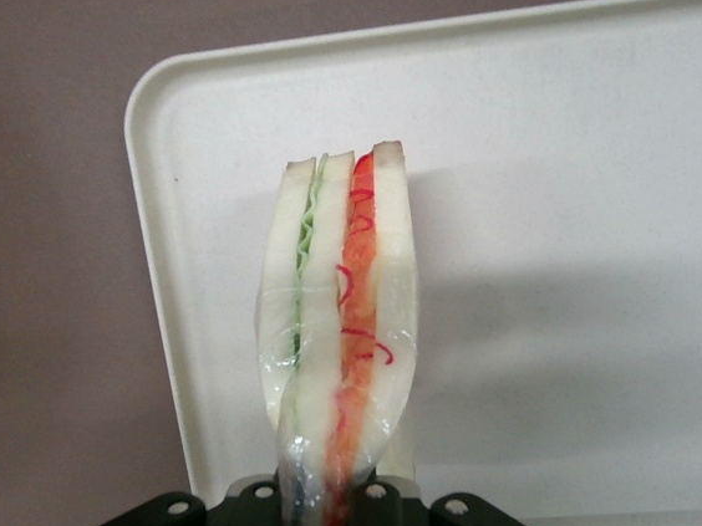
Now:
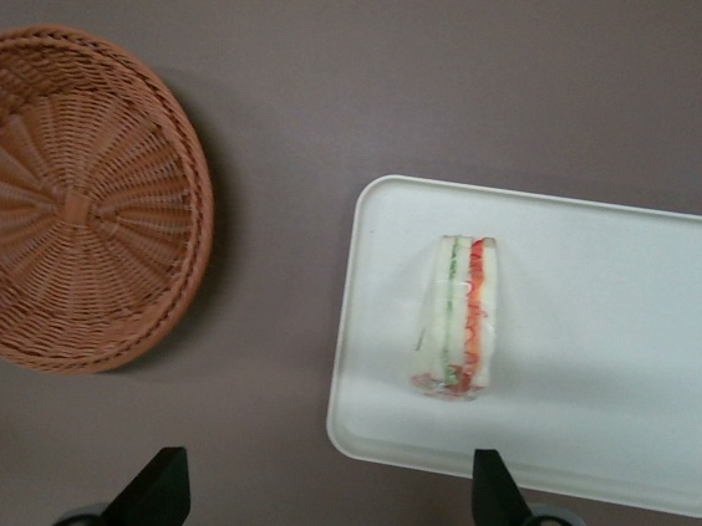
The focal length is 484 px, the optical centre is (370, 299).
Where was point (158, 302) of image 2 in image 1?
out of view
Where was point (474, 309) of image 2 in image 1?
[368, 277]
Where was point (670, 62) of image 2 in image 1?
out of view
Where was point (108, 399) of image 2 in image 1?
out of view
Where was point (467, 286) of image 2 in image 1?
[349, 233]
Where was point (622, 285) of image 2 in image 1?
[662, 159]
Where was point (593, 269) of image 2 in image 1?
[598, 142]
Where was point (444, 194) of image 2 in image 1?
[285, 72]
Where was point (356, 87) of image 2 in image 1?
out of view
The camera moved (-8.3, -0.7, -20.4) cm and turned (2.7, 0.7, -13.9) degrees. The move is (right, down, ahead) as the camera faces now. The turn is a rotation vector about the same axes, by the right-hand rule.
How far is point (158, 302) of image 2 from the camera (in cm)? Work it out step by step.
Match in image 1: out of view, so can't triangulate
Estimated depth ≈ 44.6 cm
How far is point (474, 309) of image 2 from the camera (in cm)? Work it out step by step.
Match in image 1: (368, 277)
Lens distortion: small
With the camera's turn undone = (368, 277) rotated by (-2.7, -0.7, 13.9) degrees = (365, 299)
Parallax in x = 365 - 474 = -109 px
Pixels from centre = 365 - 370 = -5 px
Depth = (focal length · move right - pixels from centre · move ahead) / parallax = (484 · (-8.3) - (-5) · (-20.4)) / (-109) = (-4017.2 - 102) / (-109) = -4119.2 / (-109) = 37.8 cm
